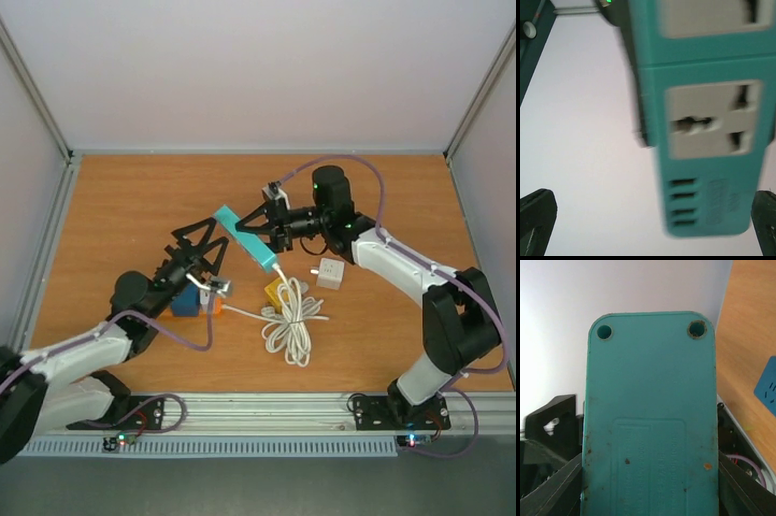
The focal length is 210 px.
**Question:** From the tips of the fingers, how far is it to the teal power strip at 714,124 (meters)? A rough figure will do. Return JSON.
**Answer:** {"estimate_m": 0.04}

